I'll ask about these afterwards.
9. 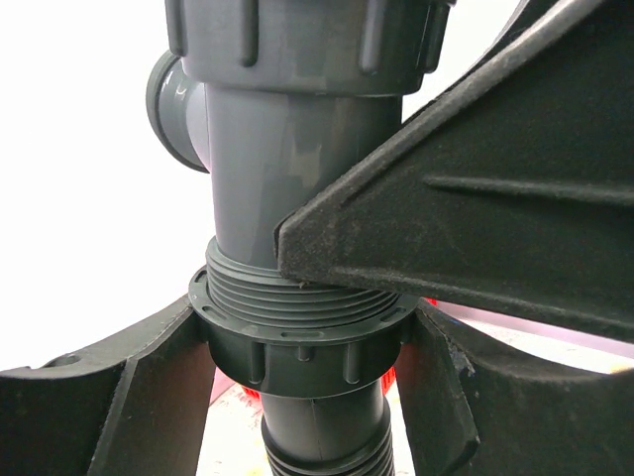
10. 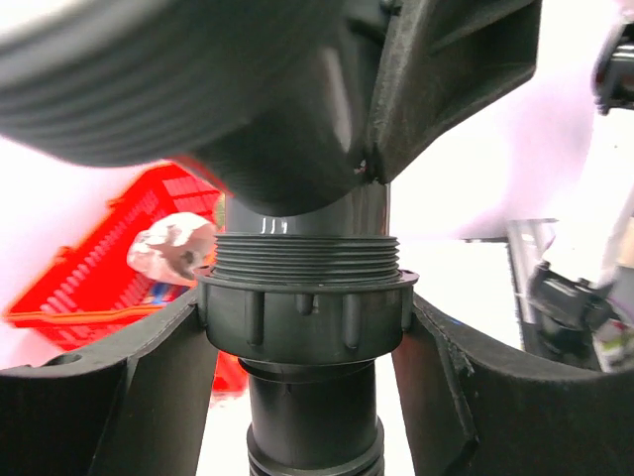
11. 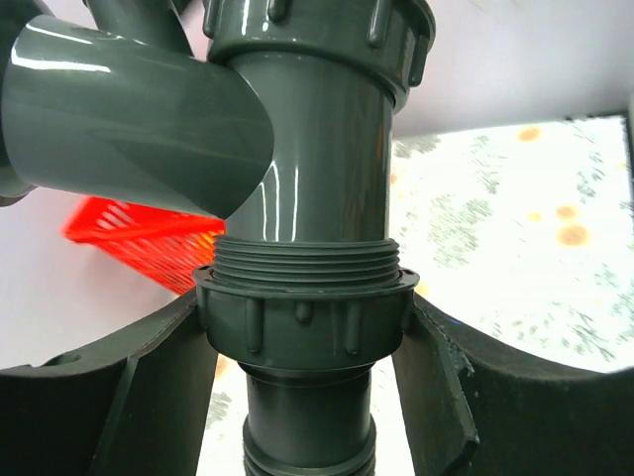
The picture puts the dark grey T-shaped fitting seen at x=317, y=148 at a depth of 96 mm.
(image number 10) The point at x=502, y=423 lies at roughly 61 mm from the camera.
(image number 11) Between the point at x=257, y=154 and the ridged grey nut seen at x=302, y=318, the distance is 42 mm.
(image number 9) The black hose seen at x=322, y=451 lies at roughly 120 mm from the camera.
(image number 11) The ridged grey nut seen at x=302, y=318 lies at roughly 91 mm from the camera.
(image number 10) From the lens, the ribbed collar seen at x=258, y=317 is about 97 mm away.
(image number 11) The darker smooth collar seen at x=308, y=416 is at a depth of 103 mm.
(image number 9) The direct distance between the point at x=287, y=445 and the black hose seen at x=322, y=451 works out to 11 mm.
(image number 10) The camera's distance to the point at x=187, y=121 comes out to 68 mm.
